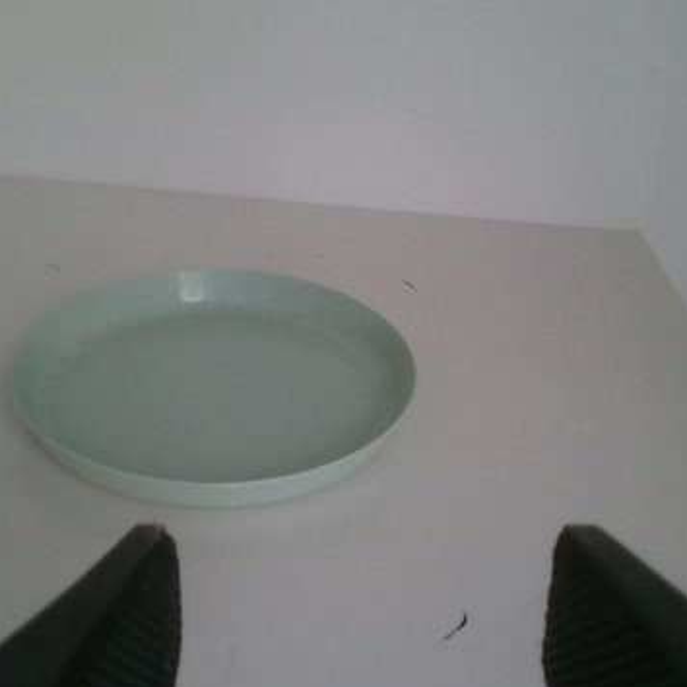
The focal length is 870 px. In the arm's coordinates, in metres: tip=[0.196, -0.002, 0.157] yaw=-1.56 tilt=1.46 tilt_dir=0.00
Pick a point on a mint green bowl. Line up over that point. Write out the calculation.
Mint green bowl: pixel (212, 385)
Spot straight below the gripper: below the image
Gap right in the image ~ -0.055 m
Gap up in the image ~ 0.275 m
Image right, in the arm's axes = (cos(yaw), sin(yaw)) = (cos(-1.56), sin(-1.56)) = (0.011, -1.000)
Image up, in the arm's axes = (-sin(yaw), cos(yaw)) = (1.000, 0.011)
Move = gap right * image right + gap up * image up = -0.055 * (0.011, -1.000) + 0.275 * (1.000, 0.011) = (0.274, 0.058) m
Goal = tip + move = (0.196, -0.002) + (0.274, 0.058) = (0.470, 0.056) m
Length of the move = sqrt(0.274**2 + 0.058**2) = 0.280 m
Lined up to begin with (within 0.02 m)? 0.280 >= 0.02, so no
